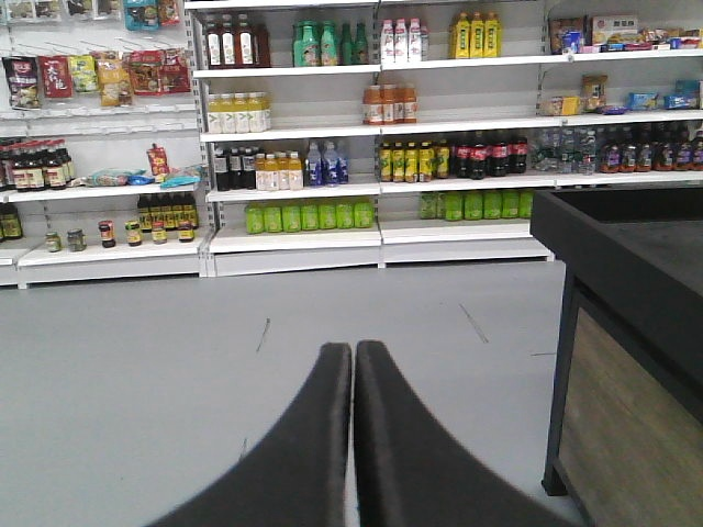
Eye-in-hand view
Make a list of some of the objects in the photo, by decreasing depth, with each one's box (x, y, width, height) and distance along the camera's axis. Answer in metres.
small jar: [178, 221, 16, 22]; 2.812 m
small jar: [152, 221, 16, 24]; 2.798 m
white store shelf: [207, 176, 174, 26]; 2.770 m
small jar: [125, 221, 17, 26]; 2.767 m
small jar: [99, 220, 17, 28]; 2.761 m
small jar: [45, 232, 18, 21]; 2.760 m
snack bag: [37, 56, 35, 43]; 2.758 m
green bottle: [353, 23, 15, 42]; 2.749 m
snack bag: [68, 55, 30, 38]; 2.734 m
green bottle: [341, 23, 14, 43]; 2.730 m
small jar: [67, 228, 20, 23]; 2.729 m
snack bag: [2, 56, 39, 54]; 2.700 m
white store shelf: [8, 183, 189, 20]; 2.672 m
yellow bottle: [483, 12, 18, 45]; 2.611 m
yellow bottle: [453, 12, 19, 47]; 2.569 m
yellow bottle: [470, 12, 16, 46]; 2.565 m
green bottle: [320, 21, 19, 45]; 2.529 m
black checkout counter: [531, 187, 172, 340]; 0.965 m

